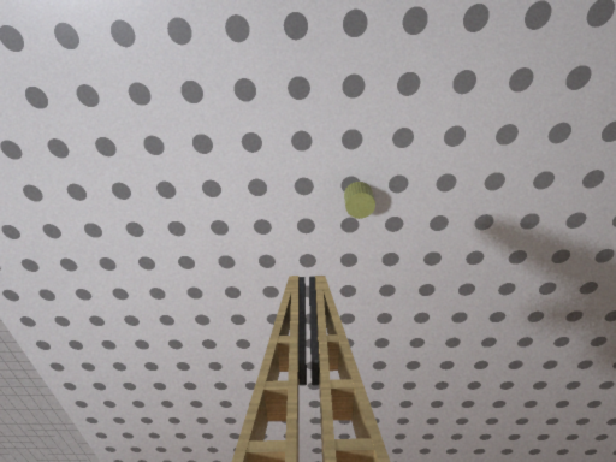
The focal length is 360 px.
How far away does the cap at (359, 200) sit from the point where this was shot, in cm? ~20.1 cm
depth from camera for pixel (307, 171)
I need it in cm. ~20.8 cm
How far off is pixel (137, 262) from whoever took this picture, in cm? ~24.7 cm
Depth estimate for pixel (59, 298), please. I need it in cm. ~26.7 cm
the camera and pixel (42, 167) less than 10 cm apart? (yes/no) No
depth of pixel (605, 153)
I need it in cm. ~19.8 cm
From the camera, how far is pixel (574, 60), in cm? ~17.3 cm
